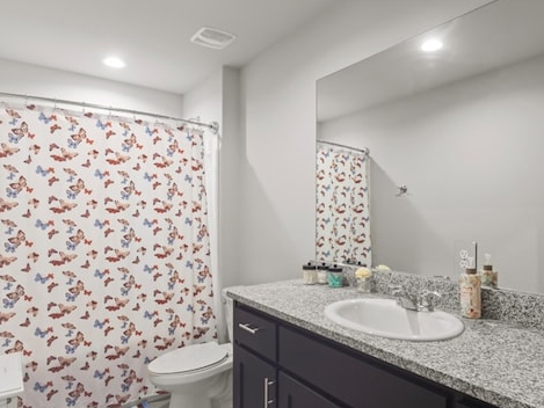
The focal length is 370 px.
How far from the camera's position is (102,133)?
2.55 metres

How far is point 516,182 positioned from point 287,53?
166 centimetres

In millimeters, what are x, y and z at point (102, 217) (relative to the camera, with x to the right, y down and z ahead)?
(-1115, 91, 2527)

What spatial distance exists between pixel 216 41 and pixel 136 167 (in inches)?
40.1

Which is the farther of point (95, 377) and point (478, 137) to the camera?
point (95, 377)

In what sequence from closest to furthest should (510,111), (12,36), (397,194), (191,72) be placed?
(510,111)
(397,194)
(12,36)
(191,72)

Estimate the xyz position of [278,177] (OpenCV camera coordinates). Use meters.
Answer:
(0.05, -0.17, 2.48)

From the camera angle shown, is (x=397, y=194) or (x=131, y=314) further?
(x=131, y=314)

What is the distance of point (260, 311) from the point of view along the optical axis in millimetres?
1588

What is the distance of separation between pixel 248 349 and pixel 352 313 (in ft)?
1.65

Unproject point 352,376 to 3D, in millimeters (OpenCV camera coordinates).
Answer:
(246, 527, 1104)

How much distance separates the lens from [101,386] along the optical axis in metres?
2.48

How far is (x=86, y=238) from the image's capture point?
8.10 feet

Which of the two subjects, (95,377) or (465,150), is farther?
(95,377)

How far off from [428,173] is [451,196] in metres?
0.15

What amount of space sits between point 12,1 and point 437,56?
2230mm

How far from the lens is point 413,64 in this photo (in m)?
1.63

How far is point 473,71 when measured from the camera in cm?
142

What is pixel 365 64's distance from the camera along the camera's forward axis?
185cm

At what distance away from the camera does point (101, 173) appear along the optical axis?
8.34 feet

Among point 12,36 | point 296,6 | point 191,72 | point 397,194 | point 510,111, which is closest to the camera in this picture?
point 510,111

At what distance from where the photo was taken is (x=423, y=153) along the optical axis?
1.59m

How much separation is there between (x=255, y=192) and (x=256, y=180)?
9 cm
